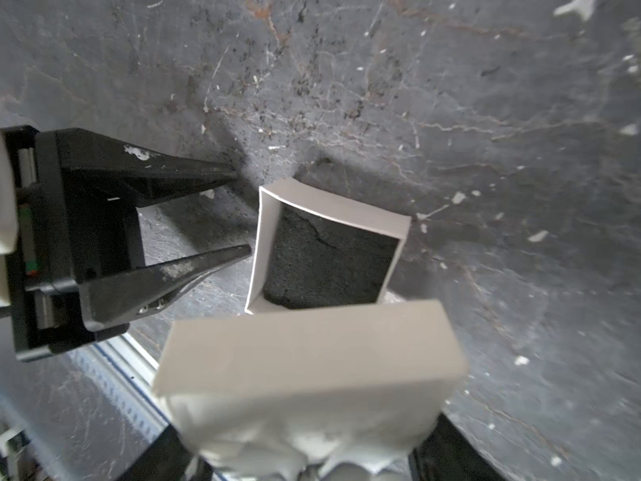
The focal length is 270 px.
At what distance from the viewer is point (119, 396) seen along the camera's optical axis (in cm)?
31.9

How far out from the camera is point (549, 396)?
141mm

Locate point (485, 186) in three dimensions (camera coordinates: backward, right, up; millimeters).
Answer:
(-125, 76, 23)

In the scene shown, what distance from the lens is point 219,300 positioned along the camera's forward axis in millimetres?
212

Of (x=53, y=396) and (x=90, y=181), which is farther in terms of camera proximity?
(x=53, y=396)

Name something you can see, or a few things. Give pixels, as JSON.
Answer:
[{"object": "white lid", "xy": [311, 353]}]

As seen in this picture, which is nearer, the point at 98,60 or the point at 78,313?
the point at 78,313

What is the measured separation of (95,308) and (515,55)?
0.672 ft

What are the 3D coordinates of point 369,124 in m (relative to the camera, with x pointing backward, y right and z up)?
(-0.136, 0.024, 0.054)

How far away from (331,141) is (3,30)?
304 millimetres

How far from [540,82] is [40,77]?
345 millimetres

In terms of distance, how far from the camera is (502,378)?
147 millimetres

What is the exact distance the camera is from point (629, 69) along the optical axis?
0.10 meters

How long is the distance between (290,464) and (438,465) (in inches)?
1.56

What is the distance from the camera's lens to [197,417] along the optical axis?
60 mm

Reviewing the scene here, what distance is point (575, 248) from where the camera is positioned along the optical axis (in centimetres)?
11.9

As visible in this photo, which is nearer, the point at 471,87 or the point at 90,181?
the point at 471,87

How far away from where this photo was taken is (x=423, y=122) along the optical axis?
0.13 metres
